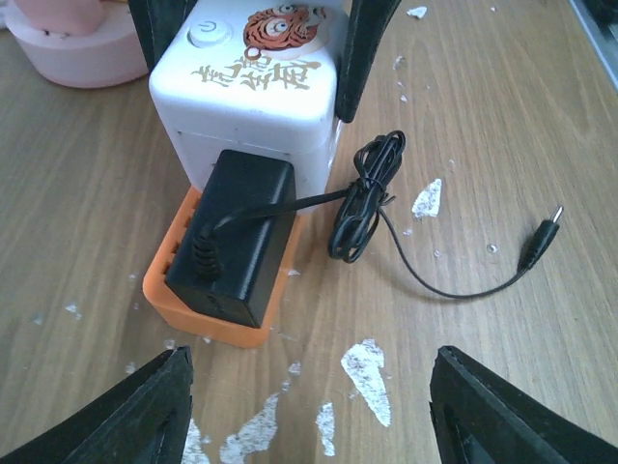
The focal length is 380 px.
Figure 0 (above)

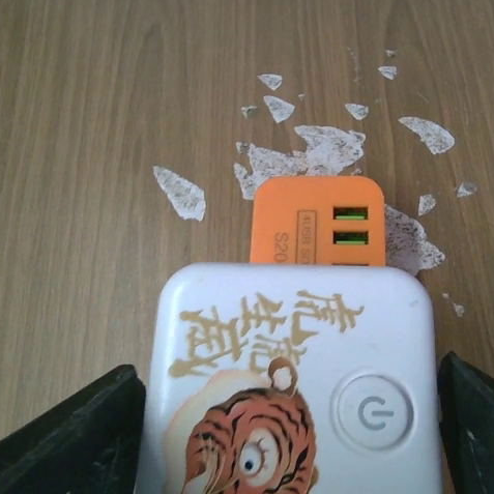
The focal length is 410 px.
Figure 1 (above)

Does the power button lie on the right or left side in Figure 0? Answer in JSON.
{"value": "left"}
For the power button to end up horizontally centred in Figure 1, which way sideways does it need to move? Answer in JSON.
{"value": "left"}
